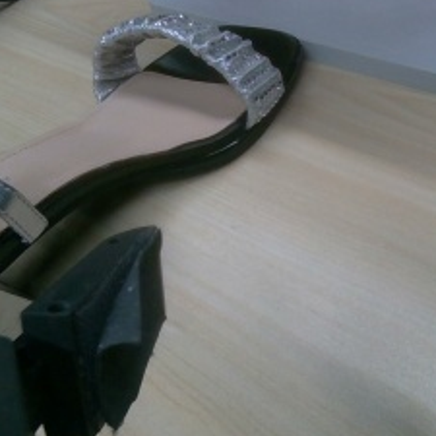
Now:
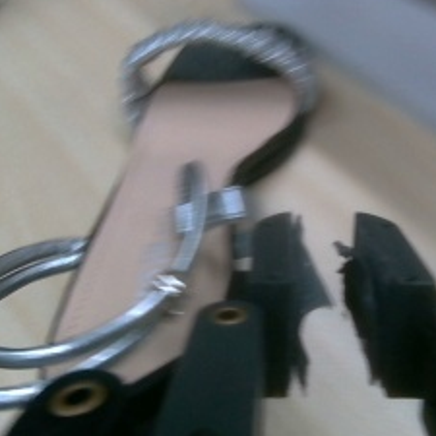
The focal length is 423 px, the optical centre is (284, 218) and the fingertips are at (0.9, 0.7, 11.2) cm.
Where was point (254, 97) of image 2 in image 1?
[207, 100]
